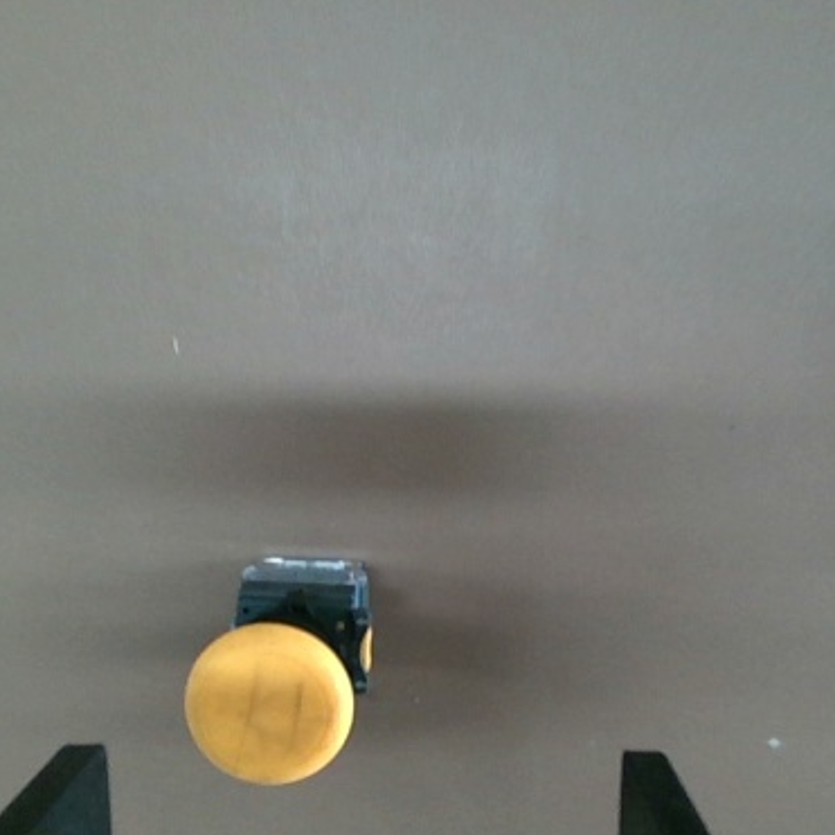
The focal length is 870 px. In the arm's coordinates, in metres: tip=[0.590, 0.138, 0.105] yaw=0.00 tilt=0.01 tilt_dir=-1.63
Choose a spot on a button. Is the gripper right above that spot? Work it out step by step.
Button: pixel (273, 701)
Going straight down, the gripper lands at: (393, 602)
Offset right in the image ≈ -0.024 m
Offset up in the image ≈ 0.001 m
Image right, in the arm's axes = (cos(yaw), sin(yaw)) = (cos(0.00), sin(0.00)) = (1.000, 0.000)
Image up, in the arm's axes = (-sin(yaw), cos(yaw)) = (0.000, 1.000)
Move = offset right * image right + offset up * image up = -0.024 * (1.000, 0.000) + 0.001 * (0.000, 1.000) = (-0.024, 0.001) m
New position = tip + move = (0.590, 0.138) + (-0.024, 0.001) = (0.566, 0.139) m
Length of the move = sqrt((-0.024)^2 + 0.001^2) = 0.024 m
Lined up (within 0.02 m)? 0.024 >= 0.02, so no
